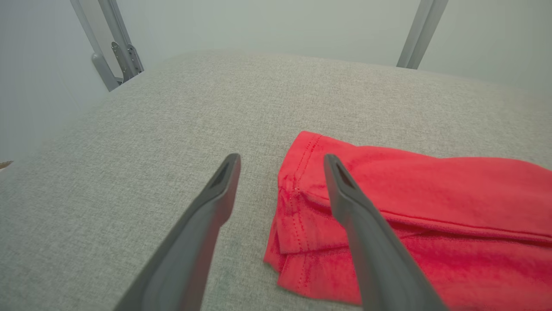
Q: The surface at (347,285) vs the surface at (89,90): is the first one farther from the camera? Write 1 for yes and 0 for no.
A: 0
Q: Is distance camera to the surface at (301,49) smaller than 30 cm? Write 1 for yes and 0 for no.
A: 0
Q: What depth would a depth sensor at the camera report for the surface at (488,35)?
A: Approx. 55.2 cm
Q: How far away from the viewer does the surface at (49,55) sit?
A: Approx. 54.2 cm
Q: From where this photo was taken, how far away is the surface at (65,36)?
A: Approx. 58.0 cm
